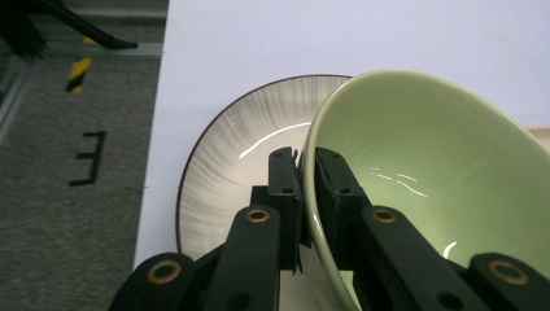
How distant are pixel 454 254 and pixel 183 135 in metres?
0.17

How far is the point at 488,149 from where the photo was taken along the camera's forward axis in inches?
4.62

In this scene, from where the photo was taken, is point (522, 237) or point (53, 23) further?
point (53, 23)

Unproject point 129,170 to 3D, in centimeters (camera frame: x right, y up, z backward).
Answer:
(-43.1, -4.3, -82.5)

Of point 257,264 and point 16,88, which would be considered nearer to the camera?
point 257,264

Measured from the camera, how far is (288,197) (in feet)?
0.24

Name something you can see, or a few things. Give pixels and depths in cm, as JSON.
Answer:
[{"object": "plate", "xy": [226, 169], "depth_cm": 16.3}, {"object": "bowl", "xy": [422, 162], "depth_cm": 14.0}]

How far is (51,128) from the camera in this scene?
872mm

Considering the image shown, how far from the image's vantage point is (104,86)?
0.99m

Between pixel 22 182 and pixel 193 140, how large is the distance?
87.7 centimetres

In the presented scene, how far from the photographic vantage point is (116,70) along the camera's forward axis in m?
1.04

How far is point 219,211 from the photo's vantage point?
0.499 ft

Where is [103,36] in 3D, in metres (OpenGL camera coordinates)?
(-0.633, 0.437, -1.025)

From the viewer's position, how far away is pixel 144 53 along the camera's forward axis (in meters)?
1.10

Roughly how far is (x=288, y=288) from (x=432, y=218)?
83 mm

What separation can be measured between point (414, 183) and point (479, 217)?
31 mm

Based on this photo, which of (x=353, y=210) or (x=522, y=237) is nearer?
(x=353, y=210)

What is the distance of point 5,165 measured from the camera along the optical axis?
793 mm
